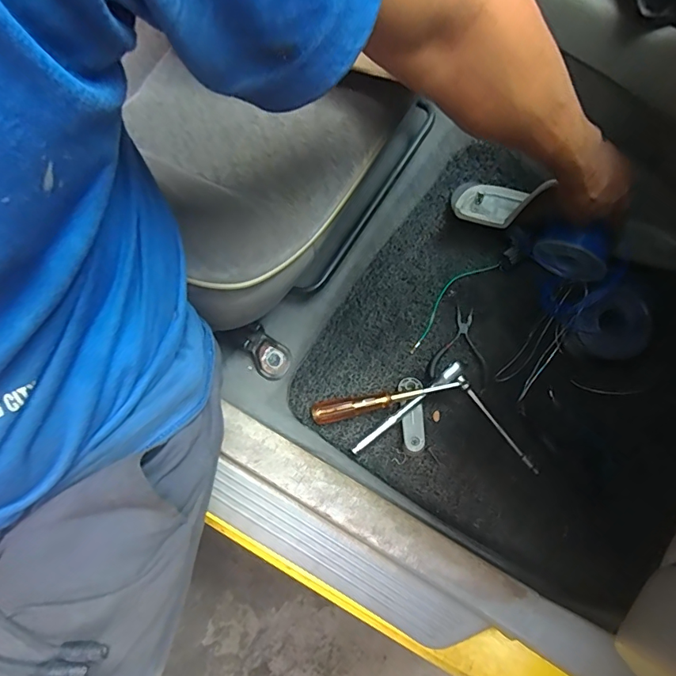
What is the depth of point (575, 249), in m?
0.590
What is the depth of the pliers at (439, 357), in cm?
64.6
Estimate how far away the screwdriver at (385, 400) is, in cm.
61.6
